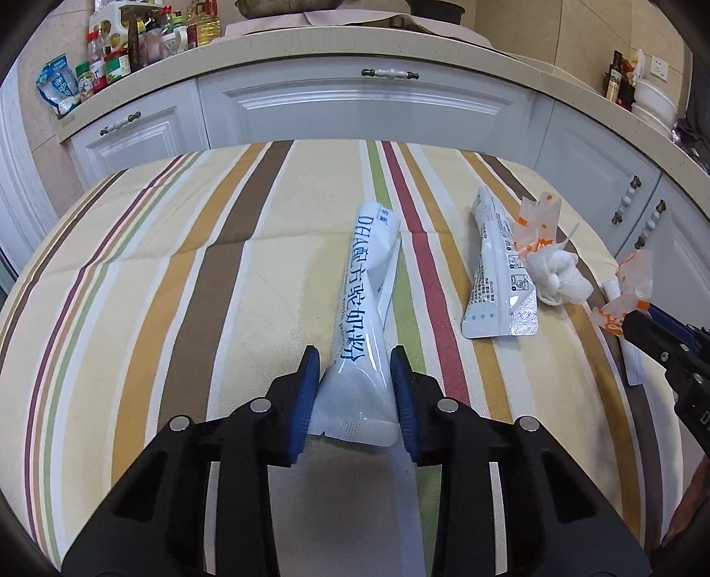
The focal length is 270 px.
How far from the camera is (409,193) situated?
0.23m

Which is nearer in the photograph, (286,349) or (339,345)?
(339,345)

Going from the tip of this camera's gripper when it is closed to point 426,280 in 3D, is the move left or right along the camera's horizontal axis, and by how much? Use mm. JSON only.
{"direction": "right", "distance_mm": 43}

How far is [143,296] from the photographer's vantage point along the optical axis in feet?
0.49

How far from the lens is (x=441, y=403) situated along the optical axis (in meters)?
0.08

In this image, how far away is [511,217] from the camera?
0.22 metres

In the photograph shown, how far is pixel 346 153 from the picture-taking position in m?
0.29

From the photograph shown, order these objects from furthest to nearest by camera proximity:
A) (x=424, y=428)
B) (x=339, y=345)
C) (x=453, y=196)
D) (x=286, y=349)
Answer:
(x=453, y=196) > (x=286, y=349) > (x=339, y=345) > (x=424, y=428)

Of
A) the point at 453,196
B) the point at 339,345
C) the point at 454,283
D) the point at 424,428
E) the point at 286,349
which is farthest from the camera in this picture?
the point at 453,196

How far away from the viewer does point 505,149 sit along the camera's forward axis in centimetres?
59.8

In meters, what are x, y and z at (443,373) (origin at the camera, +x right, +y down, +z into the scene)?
(0.043, 0.043, 0.126)

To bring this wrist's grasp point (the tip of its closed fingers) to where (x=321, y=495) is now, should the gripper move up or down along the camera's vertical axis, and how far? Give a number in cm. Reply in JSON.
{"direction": "down", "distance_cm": 5.2}

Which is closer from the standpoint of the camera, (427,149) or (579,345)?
(579,345)

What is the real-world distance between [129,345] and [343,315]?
0.14 metres

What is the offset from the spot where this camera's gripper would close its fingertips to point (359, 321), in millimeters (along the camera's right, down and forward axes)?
(1, -21, -18)

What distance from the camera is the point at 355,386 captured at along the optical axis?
100 mm

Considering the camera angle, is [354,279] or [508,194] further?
[508,194]

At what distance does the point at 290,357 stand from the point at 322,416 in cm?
3.9

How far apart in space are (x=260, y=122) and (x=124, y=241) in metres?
0.41

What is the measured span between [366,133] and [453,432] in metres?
0.59

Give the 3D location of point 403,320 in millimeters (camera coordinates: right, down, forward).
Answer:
(25, 18, 146)

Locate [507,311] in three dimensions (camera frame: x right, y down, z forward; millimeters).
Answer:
(81, 13, 130)

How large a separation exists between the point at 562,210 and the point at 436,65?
417 millimetres

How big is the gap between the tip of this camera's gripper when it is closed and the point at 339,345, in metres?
0.02

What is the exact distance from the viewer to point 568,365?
0.12 metres

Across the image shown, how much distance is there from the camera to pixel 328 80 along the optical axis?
1.396ft
